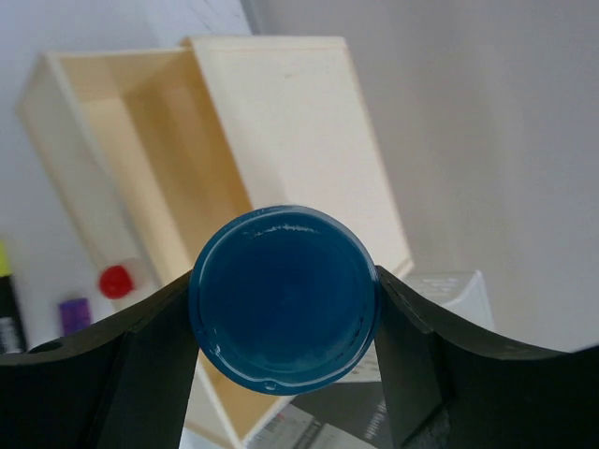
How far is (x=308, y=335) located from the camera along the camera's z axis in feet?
0.400

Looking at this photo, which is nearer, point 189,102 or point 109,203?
point 109,203

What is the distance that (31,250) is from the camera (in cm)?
34.0

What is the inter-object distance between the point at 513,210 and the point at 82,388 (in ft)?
1.697

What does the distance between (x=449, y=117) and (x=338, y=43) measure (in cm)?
22.6

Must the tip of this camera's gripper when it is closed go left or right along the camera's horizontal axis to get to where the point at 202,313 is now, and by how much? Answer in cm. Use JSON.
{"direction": "left", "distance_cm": 2.7}

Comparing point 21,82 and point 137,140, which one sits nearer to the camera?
point 137,140

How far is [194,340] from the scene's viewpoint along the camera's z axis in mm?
125

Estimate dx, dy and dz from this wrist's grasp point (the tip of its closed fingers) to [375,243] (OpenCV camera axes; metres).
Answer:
(0.071, -0.005, 0.178)

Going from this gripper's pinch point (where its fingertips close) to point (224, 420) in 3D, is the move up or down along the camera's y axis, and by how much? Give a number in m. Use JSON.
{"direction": "down", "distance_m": 0.085}

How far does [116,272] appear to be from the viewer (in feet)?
0.659

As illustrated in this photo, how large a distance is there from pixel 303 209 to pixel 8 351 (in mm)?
330

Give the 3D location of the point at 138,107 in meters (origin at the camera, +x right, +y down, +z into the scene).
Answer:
(-0.115, -0.085, 0.259)

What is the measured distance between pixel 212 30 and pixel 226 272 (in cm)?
51.0

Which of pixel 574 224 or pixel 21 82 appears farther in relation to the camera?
pixel 574 224

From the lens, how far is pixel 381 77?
0.512 m

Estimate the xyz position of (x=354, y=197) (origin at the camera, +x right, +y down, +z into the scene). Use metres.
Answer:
(0.044, -0.025, 0.311)

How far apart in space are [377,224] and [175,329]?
9.85 inches

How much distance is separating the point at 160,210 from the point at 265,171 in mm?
89

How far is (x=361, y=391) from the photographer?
0.472 m

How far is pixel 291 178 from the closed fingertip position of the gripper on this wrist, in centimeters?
12.1

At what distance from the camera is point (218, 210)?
280 millimetres

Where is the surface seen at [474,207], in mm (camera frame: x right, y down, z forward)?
(237, -27, 502)

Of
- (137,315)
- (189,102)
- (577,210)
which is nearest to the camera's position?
(137,315)

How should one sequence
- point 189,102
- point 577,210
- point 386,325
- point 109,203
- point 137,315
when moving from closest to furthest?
1. point 137,315
2. point 386,325
3. point 109,203
4. point 189,102
5. point 577,210

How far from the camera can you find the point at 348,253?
0.122 meters

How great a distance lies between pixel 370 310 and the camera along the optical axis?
0.122 metres
